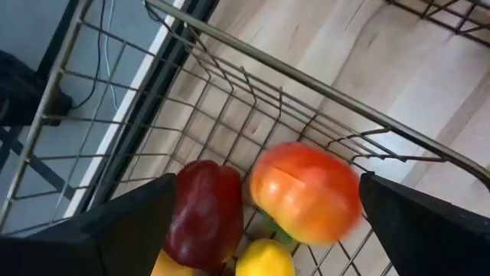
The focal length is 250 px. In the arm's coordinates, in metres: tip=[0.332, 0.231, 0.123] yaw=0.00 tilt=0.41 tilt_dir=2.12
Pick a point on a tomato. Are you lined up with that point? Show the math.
Tomato: pixel (305, 192)
Spot straight below the gripper: (280, 170)
Gap right in the picture ≈ 0.015 m
Gap up in the picture ≈ -0.012 m
Picture right, in the arm's axes = (cos(yaw), sin(yaw)) = (cos(0.00), sin(0.00)) = (1.000, 0.000)
Picture up, in the arm's axes = (-sin(yaw), cos(yaw)) = (0.000, 1.000)
Move = gap right × picture right + gap up × picture up = 0.015 × (1.000, 0.000) + (-0.012) × (0.000, 1.000) = (0.015, -0.012) m
Target = tip + move = (0.332, 0.231) + (0.015, -0.012) = (0.347, 0.219) m
Distance to move = √(0.015² + (-0.012)²) = 0.019 m
Lined up (within 0.02 m)? 0.019 < 0.02, so yes
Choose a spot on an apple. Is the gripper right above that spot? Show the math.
Apple: pixel (203, 215)
Spot straight below the gripper: (280, 170)
Gap right in the picture ≈ -0.058 m
Gap up in the picture ≈ -0.035 m
Picture right, in the arm's axes = (cos(yaw), sin(yaw)) = (cos(0.00), sin(0.00)) = (1.000, 0.000)
Picture up, in the arm's axes = (-sin(yaw), cos(yaw)) = (0.000, 1.000)
Move = gap right × picture right + gap up × picture up = -0.058 × (1.000, 0.000) + (-0.035) × (0.000, 1.000) = (-0.058, -0.035) m
Target = tip + move = (0.332, 0.231) + (-0.058, -0.035) = (0.274, 0.196) m
Distance to move = √((-0.058)² + (-0.035)²) = 0.068 m
Lined up (within 0.02 m)? 0.068 ≥ 0.02, so no
